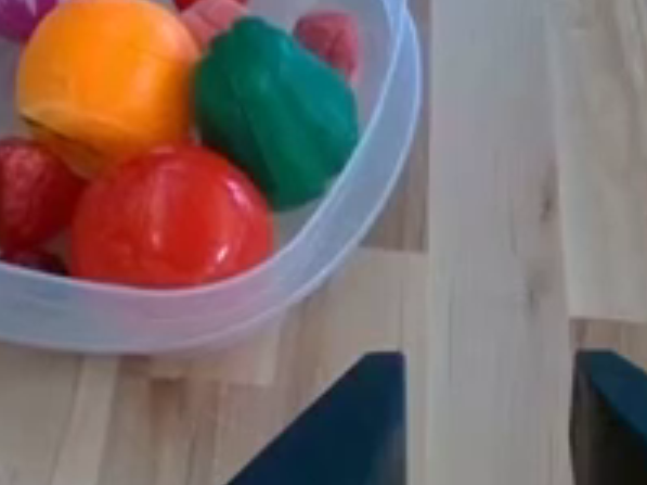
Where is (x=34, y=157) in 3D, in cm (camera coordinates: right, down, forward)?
(-8.0, -2.4, 30.2)

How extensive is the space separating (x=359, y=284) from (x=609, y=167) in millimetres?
101

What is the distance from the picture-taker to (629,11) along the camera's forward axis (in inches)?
15.64

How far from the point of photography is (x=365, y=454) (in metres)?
0.080

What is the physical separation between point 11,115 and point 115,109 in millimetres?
69

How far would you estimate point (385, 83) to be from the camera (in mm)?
343

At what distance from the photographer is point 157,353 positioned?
305 mm

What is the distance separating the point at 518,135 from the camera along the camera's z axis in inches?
14.14

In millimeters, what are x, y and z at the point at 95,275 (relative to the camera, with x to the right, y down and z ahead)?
(-59, 8, 283)

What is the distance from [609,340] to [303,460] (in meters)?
0.254

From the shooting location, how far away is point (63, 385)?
29.8 cm

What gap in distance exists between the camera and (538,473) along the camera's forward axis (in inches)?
11.51

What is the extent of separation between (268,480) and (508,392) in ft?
0.782

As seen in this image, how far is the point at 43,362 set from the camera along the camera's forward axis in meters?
0.301

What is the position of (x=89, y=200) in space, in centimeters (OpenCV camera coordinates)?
(-6.3, -1.2, 29.4)

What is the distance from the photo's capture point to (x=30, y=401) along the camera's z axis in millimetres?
294
